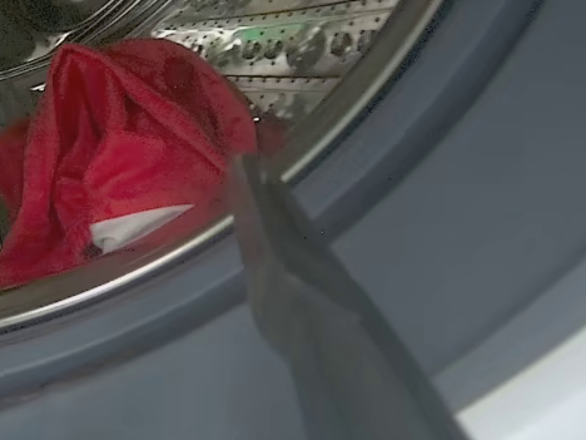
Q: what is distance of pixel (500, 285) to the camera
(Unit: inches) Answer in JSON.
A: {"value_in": 6.9}
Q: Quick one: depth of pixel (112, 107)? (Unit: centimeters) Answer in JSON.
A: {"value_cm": 29.3}
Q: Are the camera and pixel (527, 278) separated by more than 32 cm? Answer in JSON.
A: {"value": false}
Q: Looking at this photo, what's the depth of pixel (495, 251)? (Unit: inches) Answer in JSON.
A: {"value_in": 7.0}
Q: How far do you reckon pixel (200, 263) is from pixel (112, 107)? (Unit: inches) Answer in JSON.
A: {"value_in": 4.2}
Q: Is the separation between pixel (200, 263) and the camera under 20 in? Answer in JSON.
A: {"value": true}
